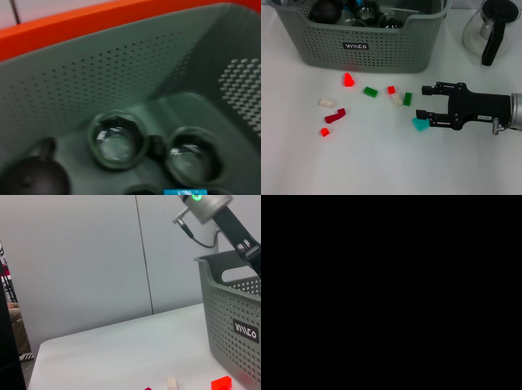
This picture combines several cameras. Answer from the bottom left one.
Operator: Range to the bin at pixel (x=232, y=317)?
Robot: 37.0 centimeters
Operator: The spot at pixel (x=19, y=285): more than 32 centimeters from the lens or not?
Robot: yes
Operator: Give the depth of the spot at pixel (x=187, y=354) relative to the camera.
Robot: 51.9 centimeters
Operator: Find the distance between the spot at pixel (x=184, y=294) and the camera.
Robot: 84.1 centimeters
